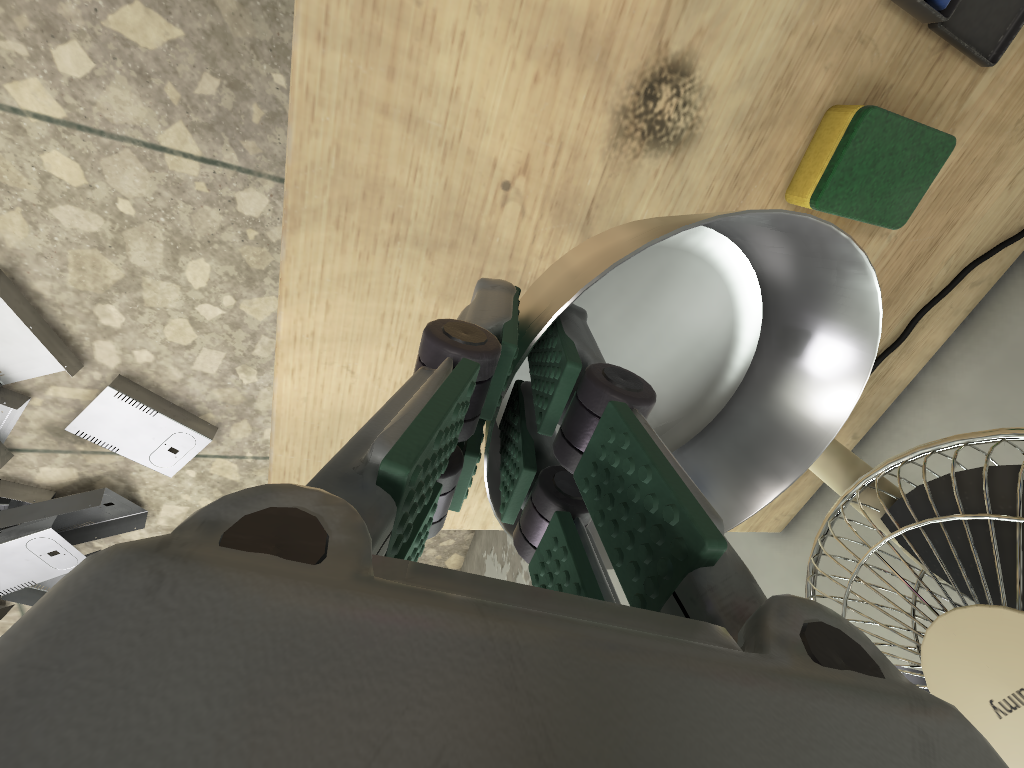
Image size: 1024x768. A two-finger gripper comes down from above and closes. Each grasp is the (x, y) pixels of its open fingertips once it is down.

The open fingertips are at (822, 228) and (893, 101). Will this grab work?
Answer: Yes

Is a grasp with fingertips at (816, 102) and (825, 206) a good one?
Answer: No

